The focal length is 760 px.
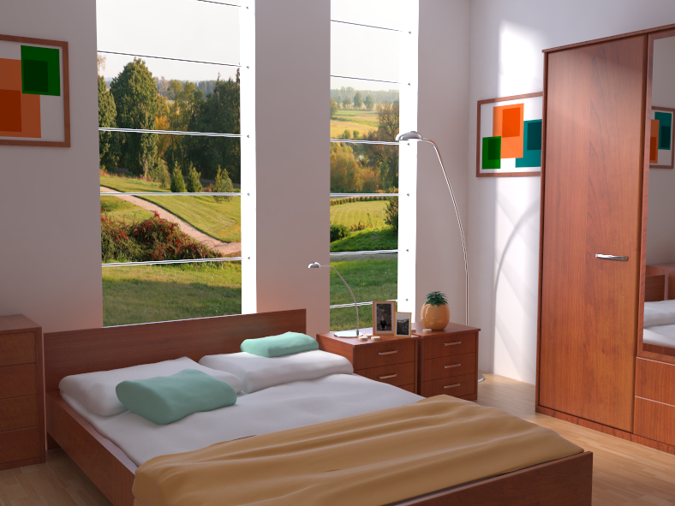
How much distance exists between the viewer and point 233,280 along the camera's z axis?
21.5ft

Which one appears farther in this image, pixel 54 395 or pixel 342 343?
pixel 342 343

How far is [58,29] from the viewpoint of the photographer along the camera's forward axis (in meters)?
3.72

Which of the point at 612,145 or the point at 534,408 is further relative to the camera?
the point at 534,408

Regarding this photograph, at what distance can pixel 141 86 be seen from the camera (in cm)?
608

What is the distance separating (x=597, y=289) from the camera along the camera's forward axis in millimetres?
3877

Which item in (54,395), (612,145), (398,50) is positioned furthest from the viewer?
(398,50)

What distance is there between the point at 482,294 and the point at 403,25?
1896 mm

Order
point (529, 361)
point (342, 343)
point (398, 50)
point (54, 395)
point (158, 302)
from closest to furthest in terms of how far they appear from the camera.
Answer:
point (54, 395) < point (342, 343) < point (529, 361) < point (158, 302) < point (398, 50)

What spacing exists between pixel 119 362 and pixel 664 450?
265 centimetres

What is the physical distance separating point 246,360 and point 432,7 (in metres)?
2.72

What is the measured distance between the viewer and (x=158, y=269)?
625 cm

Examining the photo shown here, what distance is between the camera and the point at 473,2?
204 inches

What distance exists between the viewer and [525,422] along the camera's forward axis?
115 inches

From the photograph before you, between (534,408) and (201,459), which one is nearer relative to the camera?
(201,459)

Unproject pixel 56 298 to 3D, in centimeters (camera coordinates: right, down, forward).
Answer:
(-141, 23, 380)

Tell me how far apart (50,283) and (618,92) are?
2.96 m

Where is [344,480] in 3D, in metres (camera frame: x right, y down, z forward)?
(0.02, 0.70, 2.33)

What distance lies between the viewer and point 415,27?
16.3 feet

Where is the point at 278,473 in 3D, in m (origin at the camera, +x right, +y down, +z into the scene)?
(-0.19, 0.70, 2.43)

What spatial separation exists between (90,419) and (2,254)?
1.06m

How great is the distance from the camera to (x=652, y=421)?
3.65 metres

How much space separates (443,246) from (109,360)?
243cm
